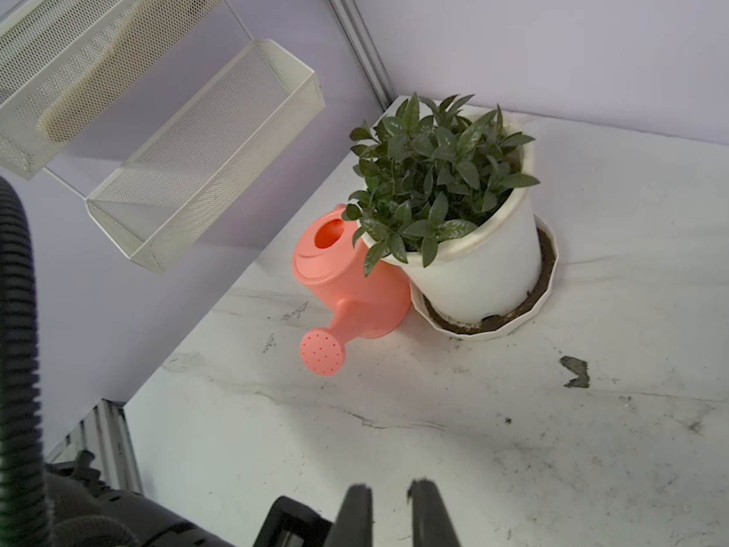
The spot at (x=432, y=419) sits 15in from the camera.
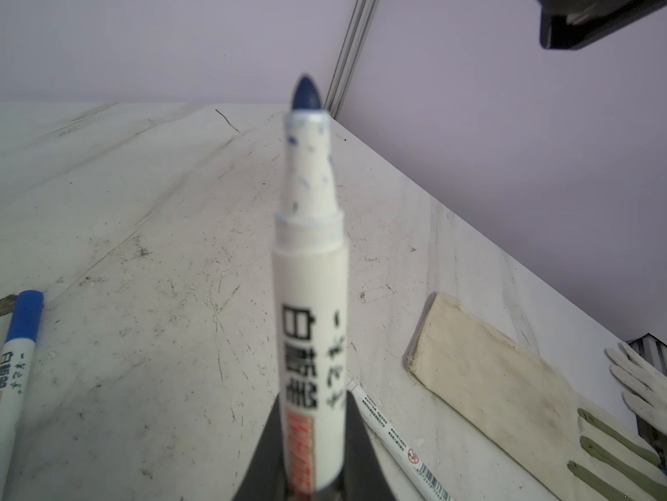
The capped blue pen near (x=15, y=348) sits 6in from the camera.
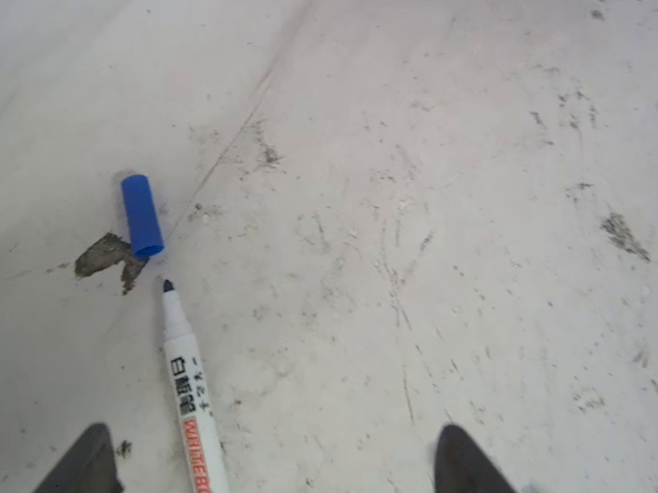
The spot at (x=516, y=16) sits 13in from the camera.
